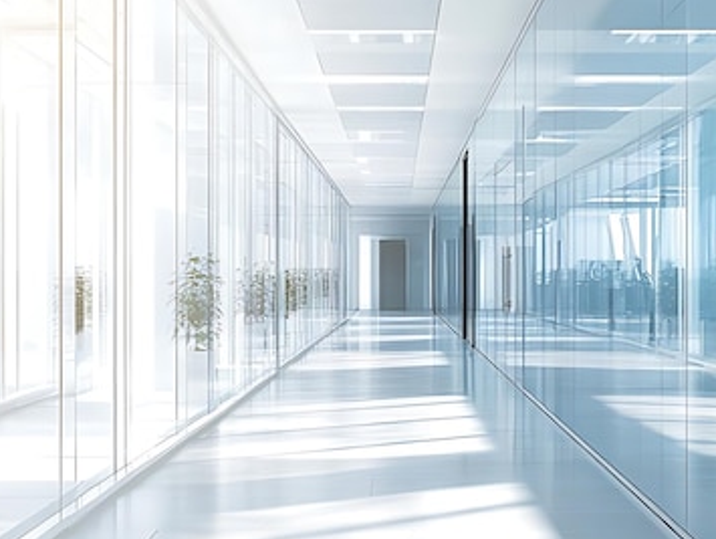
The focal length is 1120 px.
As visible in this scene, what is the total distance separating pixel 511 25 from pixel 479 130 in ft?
20.6

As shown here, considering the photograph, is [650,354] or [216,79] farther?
[216,79]

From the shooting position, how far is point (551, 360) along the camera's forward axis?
10.2 metres

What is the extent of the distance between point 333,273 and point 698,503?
25351 millimetres

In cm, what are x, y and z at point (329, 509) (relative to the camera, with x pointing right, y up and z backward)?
(-16, -137, -637)

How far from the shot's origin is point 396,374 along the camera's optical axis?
49.9 feet

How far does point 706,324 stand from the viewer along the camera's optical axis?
5182 millimetres

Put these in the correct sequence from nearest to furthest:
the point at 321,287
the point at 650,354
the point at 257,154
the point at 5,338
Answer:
the point at 650,354, the point at 5,338, the point at 257,154, the point at 321,287

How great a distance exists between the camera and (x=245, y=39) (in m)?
12.6

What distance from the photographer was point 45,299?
8.80m

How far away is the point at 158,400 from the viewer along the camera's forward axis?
921 centimetres

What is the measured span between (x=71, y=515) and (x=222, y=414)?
4.93m

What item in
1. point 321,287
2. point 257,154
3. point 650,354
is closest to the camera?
point 650,354

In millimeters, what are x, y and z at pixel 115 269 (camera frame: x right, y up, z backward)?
(-1675, 0, -7867)

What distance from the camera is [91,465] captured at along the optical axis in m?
7.29

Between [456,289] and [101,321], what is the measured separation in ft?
62.6

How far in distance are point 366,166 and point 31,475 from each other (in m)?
19.8

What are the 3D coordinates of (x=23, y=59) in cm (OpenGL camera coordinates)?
(-284, 178, -970)

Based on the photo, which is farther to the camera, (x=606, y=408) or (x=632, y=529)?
(x=606, y=408)

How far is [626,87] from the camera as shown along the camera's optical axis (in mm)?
6811

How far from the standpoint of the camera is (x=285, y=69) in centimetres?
1426

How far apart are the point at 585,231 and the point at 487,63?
5.97m

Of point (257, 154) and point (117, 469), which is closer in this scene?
point (117, 469)
